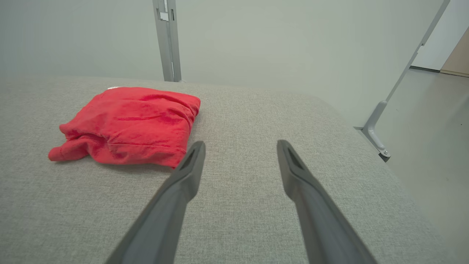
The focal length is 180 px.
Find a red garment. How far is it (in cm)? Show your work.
Location: (130, 127)
Opposite edges: (68, 122), (191, 129)
Apparent size = √((191 - 68)² + (129 - 122)²) = 123 px
Physical size ≈ 15.6 cm
Distance = focal length × physical size / apparent size = 180 × 15.6 / 123 = 22.8 cm
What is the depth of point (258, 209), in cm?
20.5
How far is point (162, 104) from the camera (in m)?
0.26
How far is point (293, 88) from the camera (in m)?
0.75
